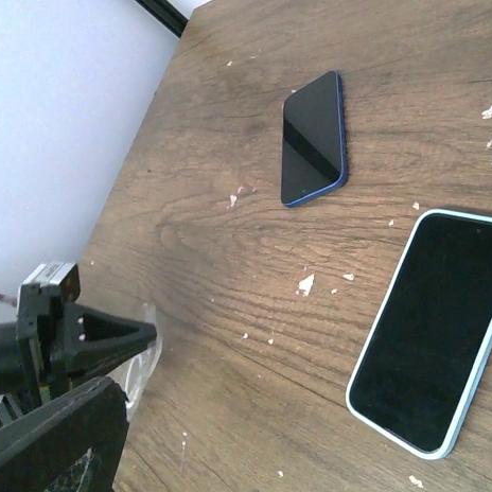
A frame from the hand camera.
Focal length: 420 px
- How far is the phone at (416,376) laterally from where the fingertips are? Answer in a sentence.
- Compared with the fingertips, the phone at (416,376) sits off to the side by 65 mm right.
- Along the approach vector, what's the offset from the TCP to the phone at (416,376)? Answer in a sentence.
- Moving straight along its axis, the tool tip reaches the level of the phone at (416,376) after 128 mm.
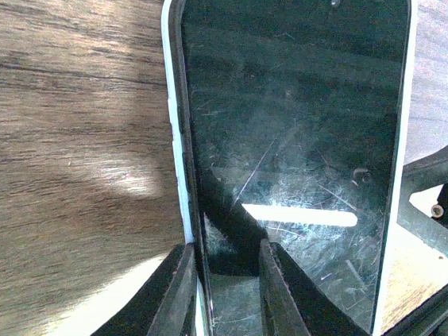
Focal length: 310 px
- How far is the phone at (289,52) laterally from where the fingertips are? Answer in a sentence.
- Compared with the fingertips, the phone sits off to the side by 17 mm right.
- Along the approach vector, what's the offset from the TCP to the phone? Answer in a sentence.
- Moving straight along its axis, the tool tip reaches the level of the phone after 16 mm.
